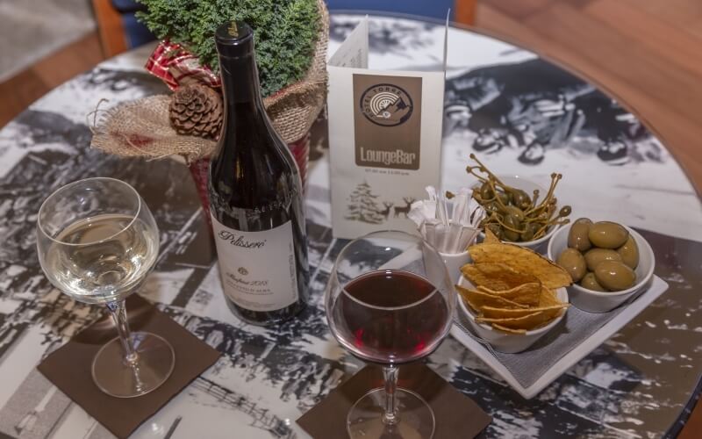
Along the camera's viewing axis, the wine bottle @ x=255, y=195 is 96.1 cm out.
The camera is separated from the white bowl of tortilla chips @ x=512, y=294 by 92.0 cm.
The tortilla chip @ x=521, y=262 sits 94.1 cm from the camera.
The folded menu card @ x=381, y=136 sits 105.4 cm from the camera.
